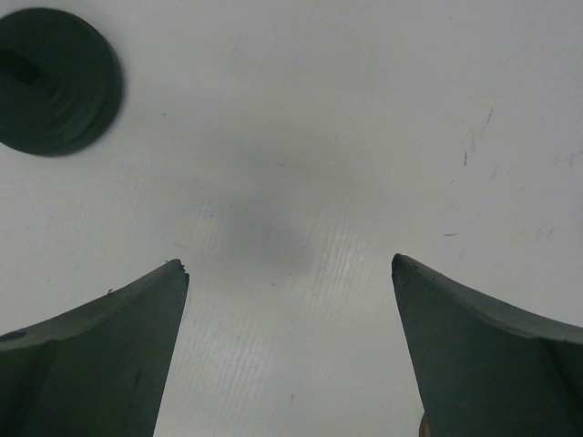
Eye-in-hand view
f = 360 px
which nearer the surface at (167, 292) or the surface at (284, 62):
the surface at (167, 292)
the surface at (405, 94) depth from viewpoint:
303 mm
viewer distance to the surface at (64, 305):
290 mm
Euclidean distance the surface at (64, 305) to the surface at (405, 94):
337 mm
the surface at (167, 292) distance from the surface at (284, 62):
235 mm
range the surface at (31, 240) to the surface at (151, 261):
97 mm
